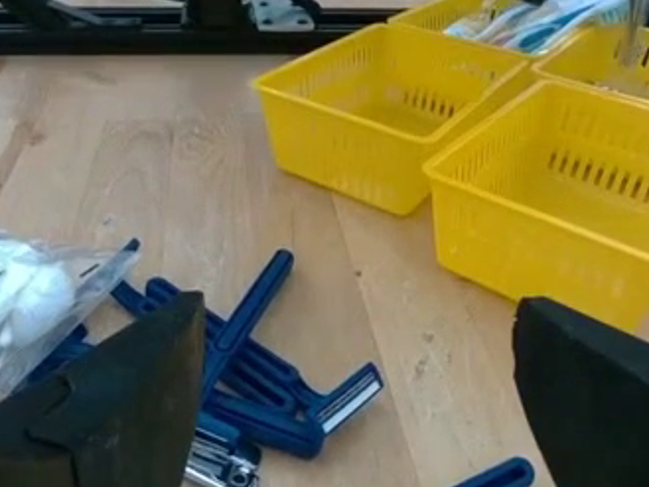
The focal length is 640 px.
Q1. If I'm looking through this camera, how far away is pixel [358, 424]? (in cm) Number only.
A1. 24.3

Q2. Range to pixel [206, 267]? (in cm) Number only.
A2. 31.0

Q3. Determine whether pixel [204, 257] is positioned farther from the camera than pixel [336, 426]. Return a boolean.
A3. True

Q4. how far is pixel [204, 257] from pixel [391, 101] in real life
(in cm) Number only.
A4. 21.6

